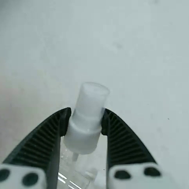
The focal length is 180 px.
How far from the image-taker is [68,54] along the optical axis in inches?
12.79

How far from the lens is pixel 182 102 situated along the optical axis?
30.5 centimetres

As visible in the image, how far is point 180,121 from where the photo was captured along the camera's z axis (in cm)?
30.2

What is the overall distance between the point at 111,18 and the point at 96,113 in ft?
0.83

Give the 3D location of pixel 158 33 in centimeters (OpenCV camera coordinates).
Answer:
(11.5, -11.0, 32.2)

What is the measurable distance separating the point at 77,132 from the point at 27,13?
0.990ft

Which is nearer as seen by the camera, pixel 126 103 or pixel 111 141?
pixel 111 141

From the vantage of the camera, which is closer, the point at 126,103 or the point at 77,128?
the point at 77,128

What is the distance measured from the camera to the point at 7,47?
333 mm

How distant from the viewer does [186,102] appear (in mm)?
304

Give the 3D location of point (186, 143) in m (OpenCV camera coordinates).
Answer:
(0.151, 0.081, 0.296)

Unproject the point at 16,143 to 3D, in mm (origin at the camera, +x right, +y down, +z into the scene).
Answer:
(-136, 84, 306)

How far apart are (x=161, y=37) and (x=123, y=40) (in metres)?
0.07

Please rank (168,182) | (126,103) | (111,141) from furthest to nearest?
(126,103) → (111,141) → (168,182)

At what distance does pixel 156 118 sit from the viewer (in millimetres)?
304

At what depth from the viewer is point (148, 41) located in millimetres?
321

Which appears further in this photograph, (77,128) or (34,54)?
(34,54)

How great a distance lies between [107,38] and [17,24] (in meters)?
0.17

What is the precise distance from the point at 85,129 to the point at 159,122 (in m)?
0.21

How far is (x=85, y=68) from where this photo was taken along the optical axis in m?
0.32

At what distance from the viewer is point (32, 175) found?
7.2 centimetres

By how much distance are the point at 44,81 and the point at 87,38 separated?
0.367 ft

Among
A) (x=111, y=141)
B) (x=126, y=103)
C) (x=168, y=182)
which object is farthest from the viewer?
(x=126, y=103)
